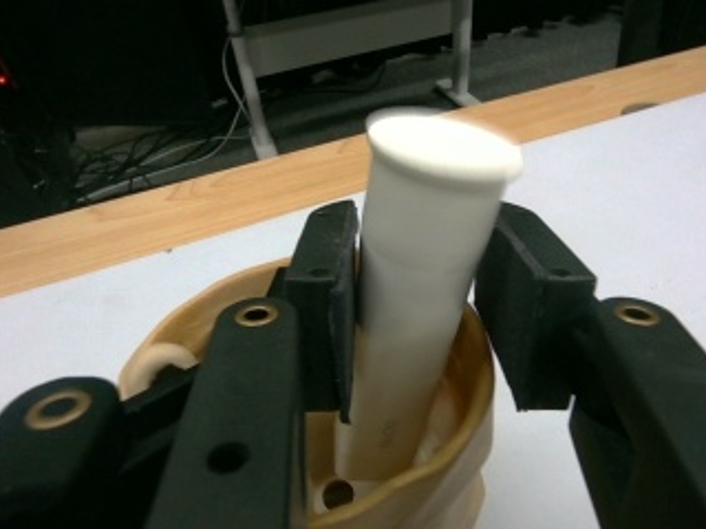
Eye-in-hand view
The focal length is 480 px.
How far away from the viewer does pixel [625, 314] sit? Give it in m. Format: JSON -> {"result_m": 0.066}
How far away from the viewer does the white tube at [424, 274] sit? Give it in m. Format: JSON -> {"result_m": 0.078}
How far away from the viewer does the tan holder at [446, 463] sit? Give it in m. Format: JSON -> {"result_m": 0.074}
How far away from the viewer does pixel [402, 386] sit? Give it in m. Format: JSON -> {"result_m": 0.097}
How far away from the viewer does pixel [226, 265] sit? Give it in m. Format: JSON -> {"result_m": 0.244}
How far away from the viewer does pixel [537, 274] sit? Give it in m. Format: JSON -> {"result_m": 0.068}
